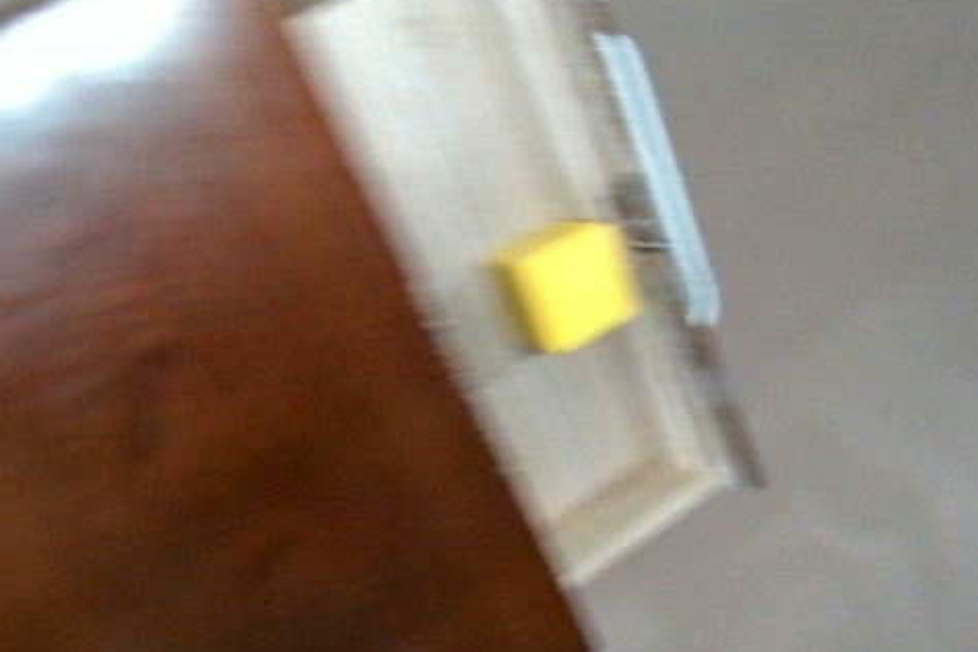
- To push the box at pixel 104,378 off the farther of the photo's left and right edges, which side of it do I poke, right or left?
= left
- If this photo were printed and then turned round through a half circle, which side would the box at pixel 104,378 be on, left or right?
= right
